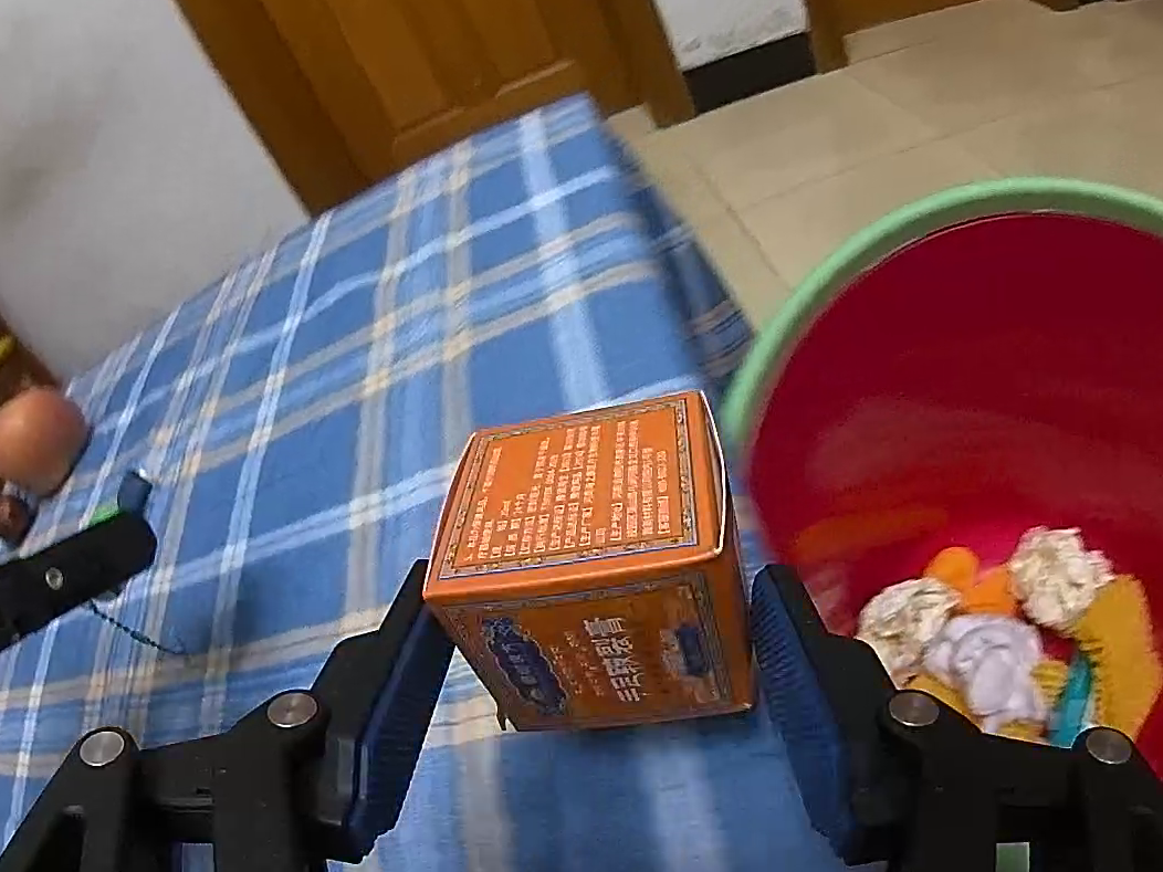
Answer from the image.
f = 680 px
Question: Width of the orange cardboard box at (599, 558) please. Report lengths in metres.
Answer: 0.047

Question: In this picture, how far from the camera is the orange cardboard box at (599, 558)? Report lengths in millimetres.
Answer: 97

